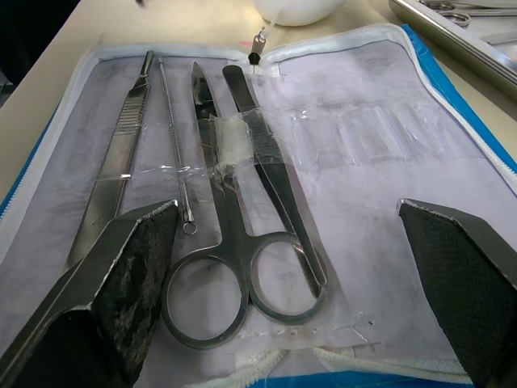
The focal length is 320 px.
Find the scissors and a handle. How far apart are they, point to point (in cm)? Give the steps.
Scissors: at (237, 248), depth ≈ 9.5 cm
Handle: at (149, 56), depth ≈ 15.6 cm
Gap across the image ≈ 9.6 cm
Depth gap = 15.6 − 9.5 = 6.1 cm
Total distance = √(gap across the image² + depth gap²) = √(9.6² + 6.1²) = 11.4 cm
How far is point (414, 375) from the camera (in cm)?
7.3
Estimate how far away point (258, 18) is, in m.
0.202
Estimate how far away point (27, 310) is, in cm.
8.1
